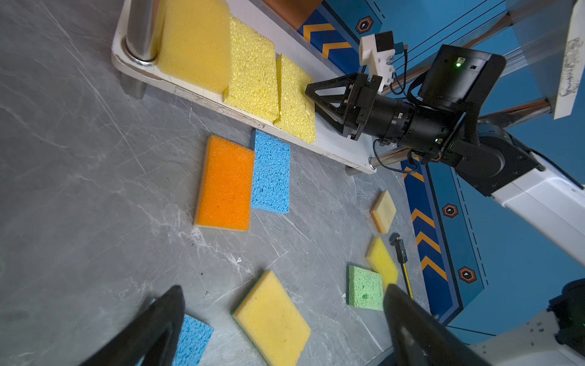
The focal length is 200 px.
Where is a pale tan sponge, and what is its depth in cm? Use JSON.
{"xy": [382, 212], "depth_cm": 56.7}
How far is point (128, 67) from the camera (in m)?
0.20
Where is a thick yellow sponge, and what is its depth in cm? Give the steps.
Pixel: (267, 314)
Edges: (251, 339), (295, 306)
Span in the image = √((295 − 251)² + (339 − 306)²) = 55 px
True span ≈ 7.5 cm
Depth = focal length × true span ÷ span in the image = 200 × 7.5 ÷ 55 = 27.3 cm
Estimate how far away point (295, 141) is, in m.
0.33
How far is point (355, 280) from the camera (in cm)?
41.7
